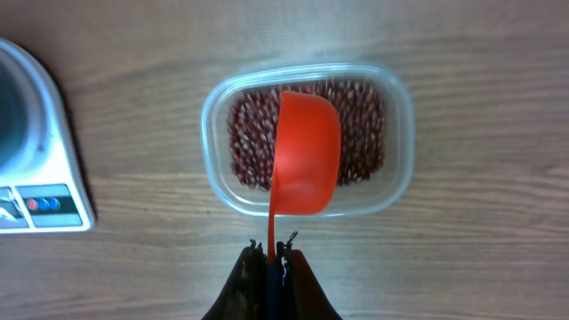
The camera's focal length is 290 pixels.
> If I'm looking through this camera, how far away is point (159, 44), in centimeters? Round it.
29 centimeters
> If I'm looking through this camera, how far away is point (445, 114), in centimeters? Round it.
27 centimeters
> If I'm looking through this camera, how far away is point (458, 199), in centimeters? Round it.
28 centimeters
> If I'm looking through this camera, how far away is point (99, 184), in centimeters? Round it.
33 centimeters
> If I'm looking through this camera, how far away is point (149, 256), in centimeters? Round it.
35 centimeters
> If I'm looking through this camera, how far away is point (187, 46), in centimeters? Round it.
28 centimeters
